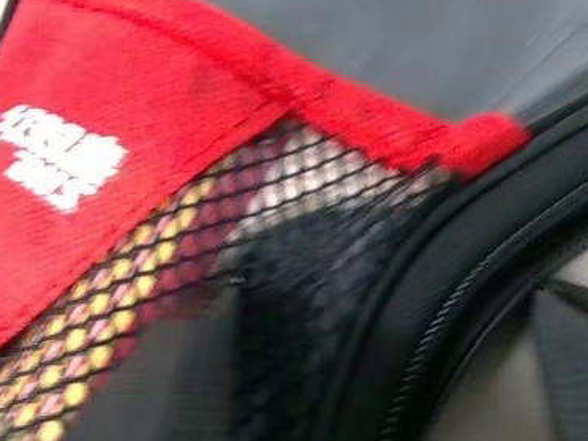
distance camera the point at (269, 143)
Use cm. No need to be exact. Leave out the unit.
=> 10
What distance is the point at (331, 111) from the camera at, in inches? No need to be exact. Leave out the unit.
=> 4
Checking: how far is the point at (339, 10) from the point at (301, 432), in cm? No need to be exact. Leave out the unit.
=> 7
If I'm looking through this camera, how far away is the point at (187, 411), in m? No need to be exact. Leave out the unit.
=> 0.07
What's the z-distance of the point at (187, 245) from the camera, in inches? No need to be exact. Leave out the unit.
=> 4
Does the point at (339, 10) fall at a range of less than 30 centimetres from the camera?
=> Yes.
